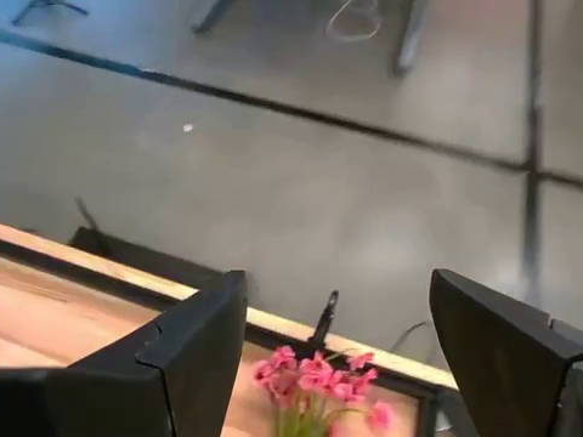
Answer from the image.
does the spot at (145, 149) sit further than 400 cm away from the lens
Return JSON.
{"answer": false}
